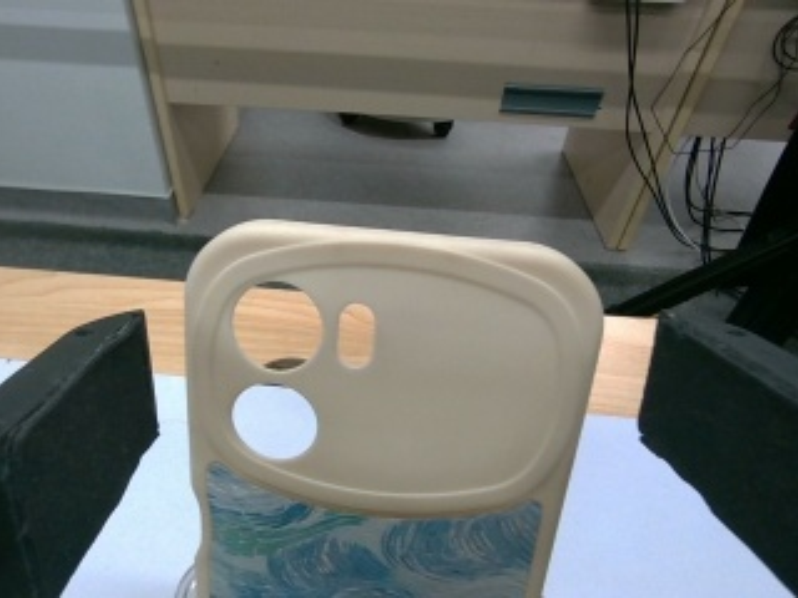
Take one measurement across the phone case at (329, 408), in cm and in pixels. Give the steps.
Actual size ≈ 8.0 cm
Opposite edges: (188, 408), (584, 408)
Size in pixels = 584 - 188 = 396 px
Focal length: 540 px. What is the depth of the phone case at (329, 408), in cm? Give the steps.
Distance from the camera = focal length · actual size / size in pixels = 540 · 8.0 / 396 = 10.9 cm
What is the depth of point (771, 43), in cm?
106.8
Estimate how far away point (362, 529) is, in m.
0.12
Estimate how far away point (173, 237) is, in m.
1.46
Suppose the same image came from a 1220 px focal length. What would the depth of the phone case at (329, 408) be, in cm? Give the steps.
Distance from the camera = focal length · actual size / size in pixels = 1220 · 8.0 / 396 = 24.6 cm
